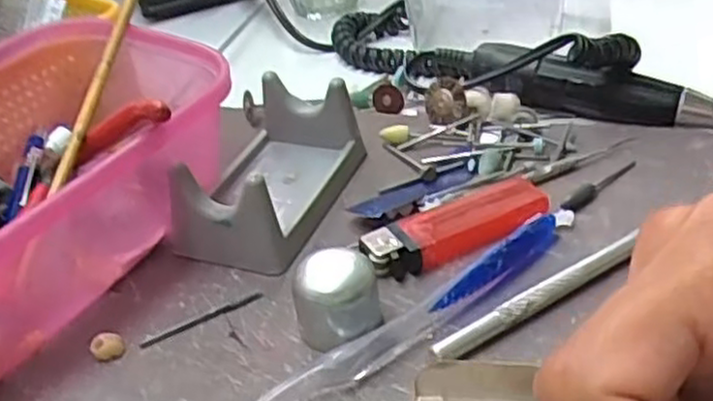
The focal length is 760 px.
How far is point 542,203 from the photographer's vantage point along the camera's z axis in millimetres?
314

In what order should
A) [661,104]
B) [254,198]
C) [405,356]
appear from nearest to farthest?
[405,356]
[254,198]
[661,104]

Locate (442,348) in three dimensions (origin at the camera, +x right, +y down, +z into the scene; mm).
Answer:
(29, 50, 253)

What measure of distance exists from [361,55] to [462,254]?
18.9 centimetres

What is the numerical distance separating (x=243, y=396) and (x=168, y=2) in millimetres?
373

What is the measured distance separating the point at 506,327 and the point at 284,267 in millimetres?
92

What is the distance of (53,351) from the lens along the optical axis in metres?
0.282

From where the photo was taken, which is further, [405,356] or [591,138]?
[591,138]

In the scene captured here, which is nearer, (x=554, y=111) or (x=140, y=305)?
(x=140, y=305)

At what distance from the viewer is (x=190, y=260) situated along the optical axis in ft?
1.039

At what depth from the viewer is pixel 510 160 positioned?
353 millimetres

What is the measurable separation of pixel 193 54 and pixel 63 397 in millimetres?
158

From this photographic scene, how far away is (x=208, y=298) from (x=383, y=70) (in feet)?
0.662

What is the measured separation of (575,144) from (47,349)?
9.68 inches

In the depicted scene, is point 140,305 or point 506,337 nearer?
point 506,337

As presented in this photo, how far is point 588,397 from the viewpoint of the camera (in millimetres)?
132

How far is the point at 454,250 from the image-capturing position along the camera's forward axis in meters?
0.301

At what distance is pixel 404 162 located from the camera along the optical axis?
0.363 metres

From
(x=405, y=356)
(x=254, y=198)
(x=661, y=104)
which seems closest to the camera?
(x=405, y=356)

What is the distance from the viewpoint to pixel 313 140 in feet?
1.215

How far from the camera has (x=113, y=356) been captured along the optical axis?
27.6 cm

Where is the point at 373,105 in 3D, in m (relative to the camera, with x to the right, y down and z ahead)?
(0.009, -0.051, 0.407)

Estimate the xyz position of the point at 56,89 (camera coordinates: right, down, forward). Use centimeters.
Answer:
(-14.7, -5.5, 37.1)
